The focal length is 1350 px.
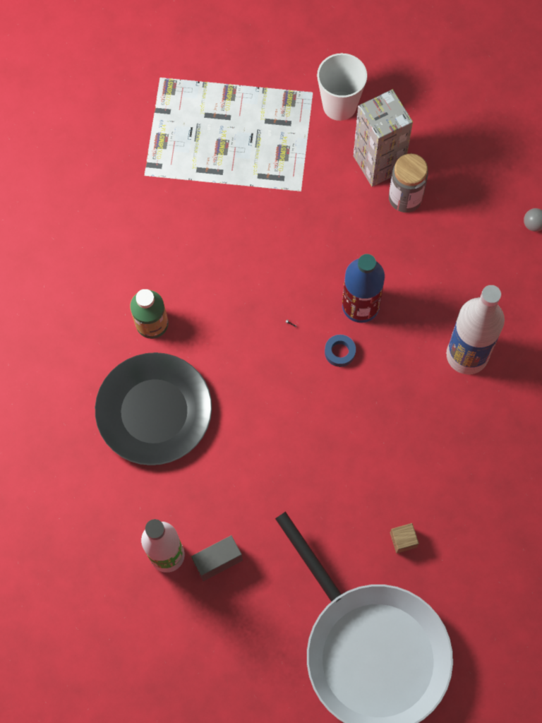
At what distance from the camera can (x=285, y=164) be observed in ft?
8.390

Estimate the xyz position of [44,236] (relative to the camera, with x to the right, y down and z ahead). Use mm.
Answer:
(-422, -233, 2517)

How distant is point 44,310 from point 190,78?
21.40 inches

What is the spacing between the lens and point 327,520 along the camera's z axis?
2343 millimetres

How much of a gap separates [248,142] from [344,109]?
0.191 meters

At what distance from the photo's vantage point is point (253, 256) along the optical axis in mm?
2499

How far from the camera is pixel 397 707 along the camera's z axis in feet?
7.345

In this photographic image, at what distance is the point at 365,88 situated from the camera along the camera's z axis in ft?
8.551

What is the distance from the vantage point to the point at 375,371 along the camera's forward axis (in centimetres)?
242.7

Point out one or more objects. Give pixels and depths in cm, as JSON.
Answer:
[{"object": "bottle", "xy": [363, 289], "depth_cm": 231.2}, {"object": "plate", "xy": [153, 408], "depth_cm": 240.6}]

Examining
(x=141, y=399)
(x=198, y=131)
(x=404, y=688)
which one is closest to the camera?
(x=404, y=688)

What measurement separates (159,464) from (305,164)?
0.641 metres

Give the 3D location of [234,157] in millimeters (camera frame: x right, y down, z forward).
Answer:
(-69, -387, 2564)

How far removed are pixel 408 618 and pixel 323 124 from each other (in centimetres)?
94.3

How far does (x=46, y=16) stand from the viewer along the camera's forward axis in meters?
2.665

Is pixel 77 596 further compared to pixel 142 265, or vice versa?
pixel 142 265

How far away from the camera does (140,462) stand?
2354 mm

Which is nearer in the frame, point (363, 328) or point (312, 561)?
point (312, 561)
